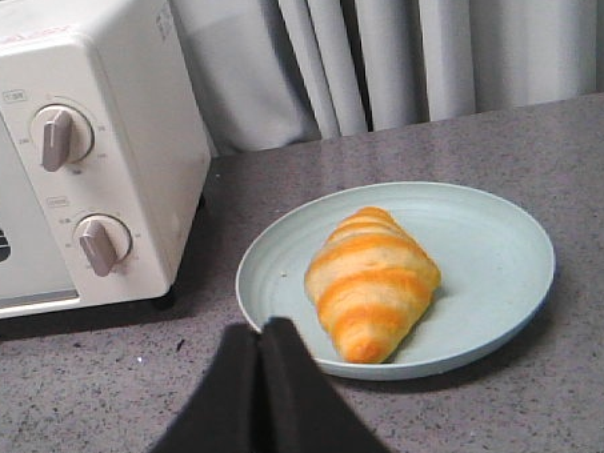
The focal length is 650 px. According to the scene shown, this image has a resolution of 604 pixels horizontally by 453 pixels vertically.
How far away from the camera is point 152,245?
1.389ft

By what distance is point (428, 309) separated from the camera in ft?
1.358

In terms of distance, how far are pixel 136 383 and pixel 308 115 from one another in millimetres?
376

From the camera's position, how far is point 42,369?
0.437m

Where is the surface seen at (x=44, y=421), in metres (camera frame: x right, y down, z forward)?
(-0.155, 0.118, 0.394)

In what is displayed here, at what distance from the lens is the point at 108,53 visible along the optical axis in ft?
1.266

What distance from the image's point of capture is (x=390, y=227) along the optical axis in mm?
427

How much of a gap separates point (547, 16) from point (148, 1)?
37.2cm

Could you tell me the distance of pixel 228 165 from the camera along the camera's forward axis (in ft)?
2.173

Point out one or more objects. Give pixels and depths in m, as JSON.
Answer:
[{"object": "bread", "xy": [372, 281], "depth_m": 0.386}, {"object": "pale blue plate", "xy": [499, 247], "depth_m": 0.449}]

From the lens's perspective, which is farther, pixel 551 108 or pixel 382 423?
pixel 551 108

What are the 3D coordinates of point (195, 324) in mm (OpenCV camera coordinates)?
(-74, 67, 450)

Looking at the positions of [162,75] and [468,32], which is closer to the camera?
[162,75]

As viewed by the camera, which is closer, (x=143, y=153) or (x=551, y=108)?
(x=143, y=153)

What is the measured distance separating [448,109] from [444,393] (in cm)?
37.3

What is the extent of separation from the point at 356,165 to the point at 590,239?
0.222 m

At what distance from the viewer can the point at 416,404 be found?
0.358 m

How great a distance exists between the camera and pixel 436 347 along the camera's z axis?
0.384m
